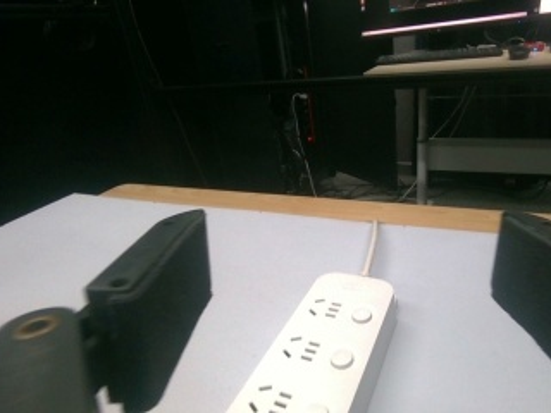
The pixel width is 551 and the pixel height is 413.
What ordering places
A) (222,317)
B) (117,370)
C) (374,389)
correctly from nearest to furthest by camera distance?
(117,370), (374,389), (222,317)

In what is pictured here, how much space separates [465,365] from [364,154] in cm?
195.6

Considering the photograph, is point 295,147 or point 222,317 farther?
point 295,147

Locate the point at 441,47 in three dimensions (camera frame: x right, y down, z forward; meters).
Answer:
(0.757, -0.727, 1.634)

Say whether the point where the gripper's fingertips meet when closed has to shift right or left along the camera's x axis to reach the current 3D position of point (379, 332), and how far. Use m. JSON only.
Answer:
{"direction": "right", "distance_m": 0.055}

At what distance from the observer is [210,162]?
1.746m

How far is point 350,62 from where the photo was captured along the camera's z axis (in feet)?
6.563

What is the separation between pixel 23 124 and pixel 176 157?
0.568m

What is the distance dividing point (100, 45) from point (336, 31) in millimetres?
1186

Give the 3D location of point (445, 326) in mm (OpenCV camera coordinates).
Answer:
(137, 97, 290)

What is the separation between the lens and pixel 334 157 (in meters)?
2.312

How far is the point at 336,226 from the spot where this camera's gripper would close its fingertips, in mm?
358

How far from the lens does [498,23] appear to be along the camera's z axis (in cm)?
134.6

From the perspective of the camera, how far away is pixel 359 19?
1569mm

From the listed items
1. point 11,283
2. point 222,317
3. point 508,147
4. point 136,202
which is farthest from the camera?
point 508,147

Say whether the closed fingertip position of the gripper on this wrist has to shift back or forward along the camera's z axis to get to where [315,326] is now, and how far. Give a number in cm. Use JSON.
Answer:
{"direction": "forward", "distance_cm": 16.2}

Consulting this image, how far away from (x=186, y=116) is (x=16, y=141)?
0.629 meters

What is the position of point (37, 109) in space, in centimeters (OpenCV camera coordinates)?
(-74.1, -30.5, 123.5)

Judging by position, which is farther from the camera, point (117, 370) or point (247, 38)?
point (247, 38)

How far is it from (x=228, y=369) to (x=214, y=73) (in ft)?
4.898

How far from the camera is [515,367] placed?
244 millimetres

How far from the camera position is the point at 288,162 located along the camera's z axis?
81.10 inches

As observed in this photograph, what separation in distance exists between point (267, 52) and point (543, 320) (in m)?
2.222

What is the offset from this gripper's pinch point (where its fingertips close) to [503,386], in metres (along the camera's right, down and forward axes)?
(0.132, 0.113, 0.122)

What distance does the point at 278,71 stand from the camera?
212.8 cm

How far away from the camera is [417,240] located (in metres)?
0.408

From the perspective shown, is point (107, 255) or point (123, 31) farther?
point (123, 31)
